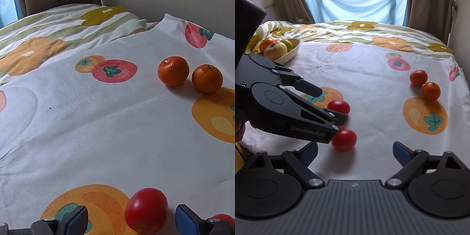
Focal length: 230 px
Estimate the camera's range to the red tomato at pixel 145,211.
That's 5.5 in.
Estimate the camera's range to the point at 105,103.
That's 10.4 in.
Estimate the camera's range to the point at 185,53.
That's 13.2 in.
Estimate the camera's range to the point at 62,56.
That's 29.8 in.
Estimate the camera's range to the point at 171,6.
That's 37.3 in.
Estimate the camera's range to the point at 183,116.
That's 9.3 in.
